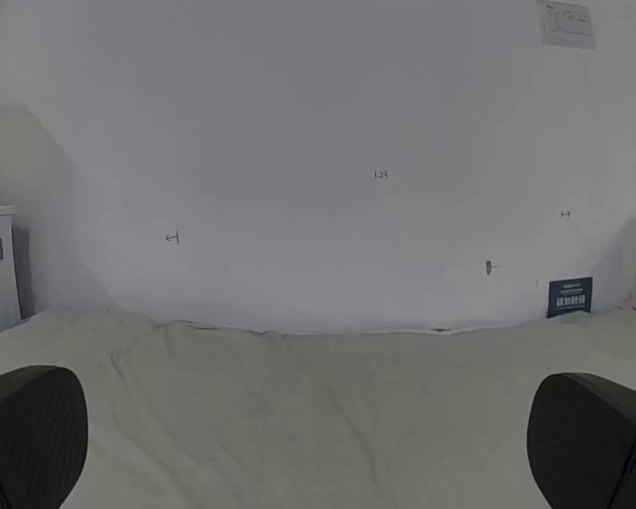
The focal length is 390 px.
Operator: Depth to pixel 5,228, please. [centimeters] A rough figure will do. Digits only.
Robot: 107
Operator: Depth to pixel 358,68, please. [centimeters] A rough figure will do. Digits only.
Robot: 107
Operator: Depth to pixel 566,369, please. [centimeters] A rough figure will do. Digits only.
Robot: 78
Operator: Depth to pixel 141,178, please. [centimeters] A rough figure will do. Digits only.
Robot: 117
